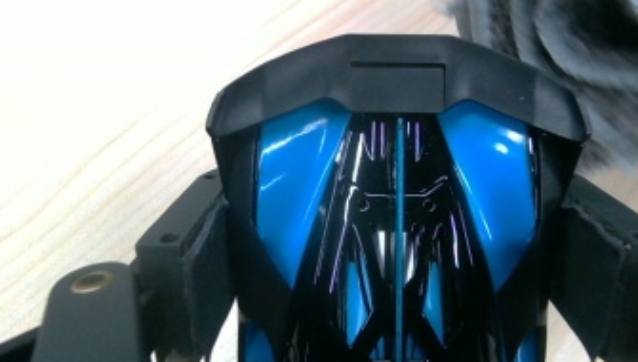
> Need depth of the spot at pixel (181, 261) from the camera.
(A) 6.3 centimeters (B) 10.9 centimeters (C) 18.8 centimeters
(A)
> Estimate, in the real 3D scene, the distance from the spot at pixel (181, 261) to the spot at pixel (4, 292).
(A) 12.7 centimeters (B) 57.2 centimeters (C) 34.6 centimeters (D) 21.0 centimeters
(A)
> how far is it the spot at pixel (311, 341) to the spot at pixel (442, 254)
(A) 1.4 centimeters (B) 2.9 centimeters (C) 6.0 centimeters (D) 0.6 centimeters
(B)
